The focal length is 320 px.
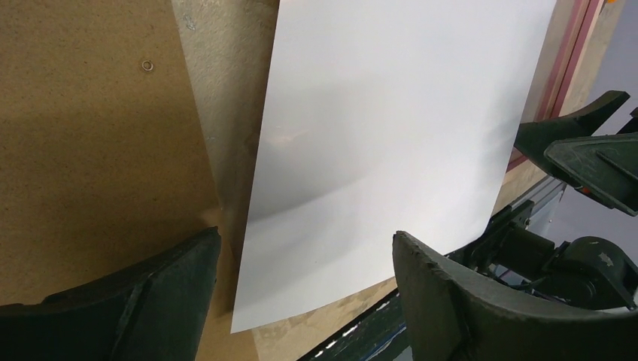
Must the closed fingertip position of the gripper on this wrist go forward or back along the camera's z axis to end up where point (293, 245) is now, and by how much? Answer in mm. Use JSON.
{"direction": "forward", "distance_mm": 37}

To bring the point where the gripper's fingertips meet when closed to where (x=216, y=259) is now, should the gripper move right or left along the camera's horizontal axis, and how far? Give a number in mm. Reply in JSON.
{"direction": "left", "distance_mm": 39}

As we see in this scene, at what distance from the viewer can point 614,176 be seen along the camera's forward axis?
253mm

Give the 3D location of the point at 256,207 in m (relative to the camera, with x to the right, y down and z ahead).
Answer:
(-0.033, 0.012, 0.159)

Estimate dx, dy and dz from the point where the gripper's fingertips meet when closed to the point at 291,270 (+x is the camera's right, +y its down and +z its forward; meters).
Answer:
(-0.011, 0.027, 0.043)

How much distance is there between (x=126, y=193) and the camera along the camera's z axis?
0.123 m

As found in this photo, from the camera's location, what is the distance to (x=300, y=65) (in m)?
0.145

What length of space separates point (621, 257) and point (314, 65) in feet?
1.515

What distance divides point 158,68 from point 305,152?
2.96 inches

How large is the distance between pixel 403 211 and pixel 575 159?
14.5 centimetres

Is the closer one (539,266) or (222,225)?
(222,225)

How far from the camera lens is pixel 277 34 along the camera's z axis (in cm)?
13.3

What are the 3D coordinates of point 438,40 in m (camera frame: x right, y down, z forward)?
(0.071, -0.089, 0.200)

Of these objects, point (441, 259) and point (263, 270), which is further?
point (263, 270)

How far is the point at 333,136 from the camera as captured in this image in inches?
6.83

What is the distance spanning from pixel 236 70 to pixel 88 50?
0.052m

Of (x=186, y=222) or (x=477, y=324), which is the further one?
(x=186, y=222)

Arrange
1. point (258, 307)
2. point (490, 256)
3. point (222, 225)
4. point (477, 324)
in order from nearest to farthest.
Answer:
point (477, 324) < point (222, 225) < point (258, 307) < point (490, 256)

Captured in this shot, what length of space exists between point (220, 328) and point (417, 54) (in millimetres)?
196

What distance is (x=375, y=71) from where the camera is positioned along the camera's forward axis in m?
0.175

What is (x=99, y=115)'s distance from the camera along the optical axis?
0.108 meters

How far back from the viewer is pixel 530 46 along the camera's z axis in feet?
0.957

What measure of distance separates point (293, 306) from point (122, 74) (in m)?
0.158

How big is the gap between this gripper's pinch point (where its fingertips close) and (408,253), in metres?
0.048

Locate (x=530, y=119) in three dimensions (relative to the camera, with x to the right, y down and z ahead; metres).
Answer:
(0.241, -0.074, 0.375)

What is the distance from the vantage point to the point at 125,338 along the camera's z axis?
0.074m

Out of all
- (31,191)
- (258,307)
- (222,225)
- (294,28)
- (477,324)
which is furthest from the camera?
(258,307)
